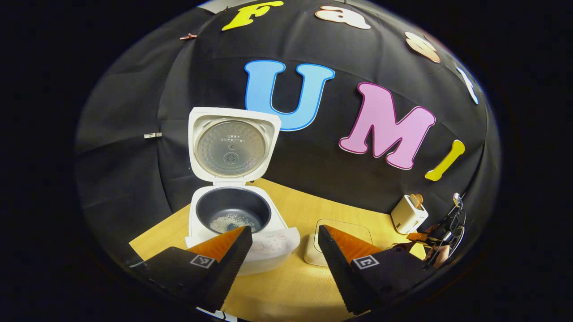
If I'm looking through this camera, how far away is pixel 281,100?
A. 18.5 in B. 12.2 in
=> A. 18.5 in
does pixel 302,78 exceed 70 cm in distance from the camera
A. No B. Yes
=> A. No
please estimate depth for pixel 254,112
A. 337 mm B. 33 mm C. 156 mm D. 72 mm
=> A. 337 mm
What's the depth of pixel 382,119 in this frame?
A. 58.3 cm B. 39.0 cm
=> B. 39.0 cm
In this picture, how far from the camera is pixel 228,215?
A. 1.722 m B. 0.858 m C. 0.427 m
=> C. 0.427 m
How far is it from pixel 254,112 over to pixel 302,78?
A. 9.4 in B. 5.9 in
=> A. 9.4 in
